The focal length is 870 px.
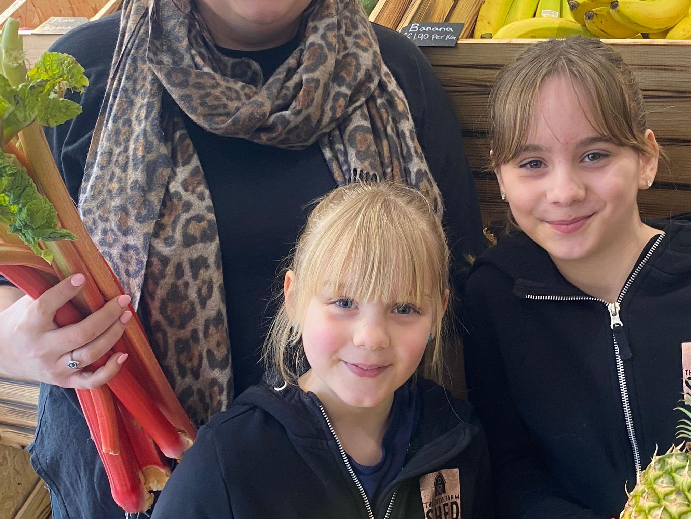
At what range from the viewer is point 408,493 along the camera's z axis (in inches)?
51.5

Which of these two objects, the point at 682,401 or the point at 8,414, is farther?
the point at 8,414

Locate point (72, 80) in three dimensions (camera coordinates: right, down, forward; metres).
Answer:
(-0.34, -0.22, 1.12)

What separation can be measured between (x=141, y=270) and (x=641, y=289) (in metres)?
0.81

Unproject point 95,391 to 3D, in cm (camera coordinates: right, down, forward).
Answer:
(-37, 19, 133)

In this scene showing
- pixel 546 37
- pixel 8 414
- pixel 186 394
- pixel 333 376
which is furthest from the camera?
pixel 8 414

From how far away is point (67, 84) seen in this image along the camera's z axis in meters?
1.17

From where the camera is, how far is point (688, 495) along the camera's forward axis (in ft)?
3.45

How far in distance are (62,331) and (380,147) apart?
0.62 m

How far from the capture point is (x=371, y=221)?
4.13ft

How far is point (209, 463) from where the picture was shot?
1.28 meters

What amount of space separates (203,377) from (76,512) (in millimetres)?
320

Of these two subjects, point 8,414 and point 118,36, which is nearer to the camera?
point 118,36

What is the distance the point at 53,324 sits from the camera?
4.08ft

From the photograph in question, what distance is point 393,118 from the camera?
155cm

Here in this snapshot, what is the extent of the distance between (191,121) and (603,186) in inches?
27.4

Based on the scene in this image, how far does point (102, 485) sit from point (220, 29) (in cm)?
78

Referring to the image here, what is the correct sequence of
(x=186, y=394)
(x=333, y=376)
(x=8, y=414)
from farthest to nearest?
1. (x=8, y=414)
2. (x=186, y=394)
3. (x=333, y=376)

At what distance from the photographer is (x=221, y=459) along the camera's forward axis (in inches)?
50.0

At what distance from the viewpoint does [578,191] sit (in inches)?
52.0

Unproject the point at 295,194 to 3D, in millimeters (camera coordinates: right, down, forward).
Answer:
(-83, -111, 1497)

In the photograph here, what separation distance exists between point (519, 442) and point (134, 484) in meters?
0.64
